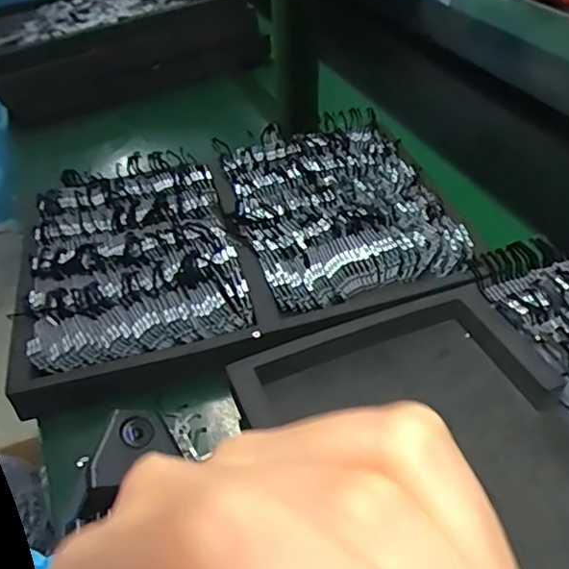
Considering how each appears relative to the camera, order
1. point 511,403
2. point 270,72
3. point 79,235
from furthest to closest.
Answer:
point 270,72 → point 79,235 → point 511,403

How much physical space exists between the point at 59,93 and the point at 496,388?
0.74 m

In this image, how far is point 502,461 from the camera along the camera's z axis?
0.39 metres

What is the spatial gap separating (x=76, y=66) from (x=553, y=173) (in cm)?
90.7

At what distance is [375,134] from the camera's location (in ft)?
2.19

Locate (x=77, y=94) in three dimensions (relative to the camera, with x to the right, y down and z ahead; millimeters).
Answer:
(-314, -288, 851)

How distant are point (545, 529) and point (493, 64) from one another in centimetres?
141.9

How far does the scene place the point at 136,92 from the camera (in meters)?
0.89

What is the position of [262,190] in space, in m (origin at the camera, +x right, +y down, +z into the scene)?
(-0.023, -0.100, 0.598)

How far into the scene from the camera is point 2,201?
1296 millimetres

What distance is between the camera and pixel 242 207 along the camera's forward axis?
1.881 ft

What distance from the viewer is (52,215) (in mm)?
594

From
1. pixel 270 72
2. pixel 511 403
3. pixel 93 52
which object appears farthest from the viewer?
pixel 270 72

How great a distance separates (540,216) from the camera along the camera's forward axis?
1.19 meters

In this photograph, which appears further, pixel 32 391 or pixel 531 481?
pixel 32 391

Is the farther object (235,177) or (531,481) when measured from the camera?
(235,177)

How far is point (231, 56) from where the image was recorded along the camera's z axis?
35.97 inches

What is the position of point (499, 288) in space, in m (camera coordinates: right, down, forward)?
(0.182, 0.004, 0.470)

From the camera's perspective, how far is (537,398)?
0.42m

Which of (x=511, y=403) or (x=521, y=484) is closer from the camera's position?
(x=521, y=484)

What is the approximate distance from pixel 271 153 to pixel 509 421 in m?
0.40

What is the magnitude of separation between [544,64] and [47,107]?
50.03 inches

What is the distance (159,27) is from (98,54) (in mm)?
106
